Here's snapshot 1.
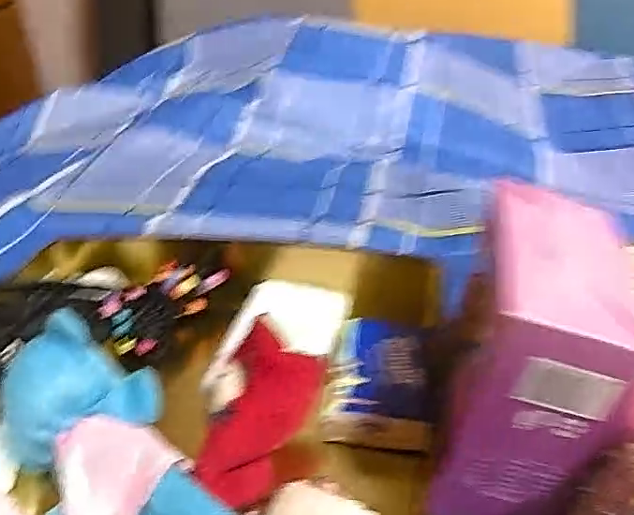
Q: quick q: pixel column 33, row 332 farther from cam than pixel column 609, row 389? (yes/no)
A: Yes
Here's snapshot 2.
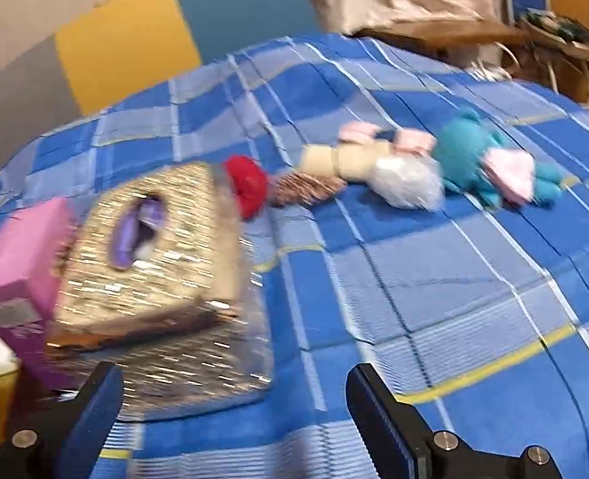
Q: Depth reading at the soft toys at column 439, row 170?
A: 31.9 centimetres
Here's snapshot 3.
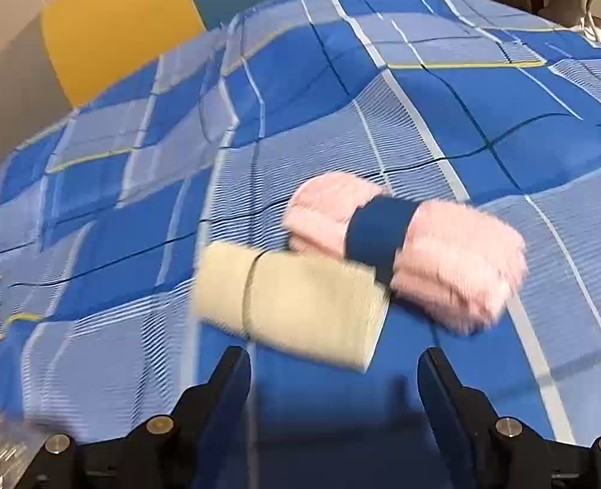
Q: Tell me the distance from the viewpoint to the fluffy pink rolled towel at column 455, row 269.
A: 13.9 centimetres
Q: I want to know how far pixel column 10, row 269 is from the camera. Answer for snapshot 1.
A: 44.9 centimetres
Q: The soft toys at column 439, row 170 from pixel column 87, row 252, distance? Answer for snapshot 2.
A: 30.7 centimetres
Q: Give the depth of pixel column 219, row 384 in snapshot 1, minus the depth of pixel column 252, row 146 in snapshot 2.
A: -24.3 centimetres
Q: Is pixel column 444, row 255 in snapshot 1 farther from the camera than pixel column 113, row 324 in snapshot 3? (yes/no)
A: Yes
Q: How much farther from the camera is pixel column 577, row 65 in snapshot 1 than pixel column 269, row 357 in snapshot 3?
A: 65.6 centimetres
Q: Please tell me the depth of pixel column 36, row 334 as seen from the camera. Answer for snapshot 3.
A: 25.1 centimetres
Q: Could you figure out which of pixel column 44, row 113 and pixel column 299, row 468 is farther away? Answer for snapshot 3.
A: Pixel column 44, row 113
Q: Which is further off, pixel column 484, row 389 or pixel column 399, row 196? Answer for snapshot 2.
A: Pixel column 399, row 196
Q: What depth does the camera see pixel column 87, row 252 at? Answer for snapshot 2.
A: 20.0 centimetres
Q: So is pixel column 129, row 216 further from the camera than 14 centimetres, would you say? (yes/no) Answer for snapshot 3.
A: Yes
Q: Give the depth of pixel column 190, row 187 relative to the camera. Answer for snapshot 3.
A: 31.8 centimetres
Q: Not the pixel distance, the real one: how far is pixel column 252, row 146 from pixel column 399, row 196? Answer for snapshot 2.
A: 26.8 centimetres
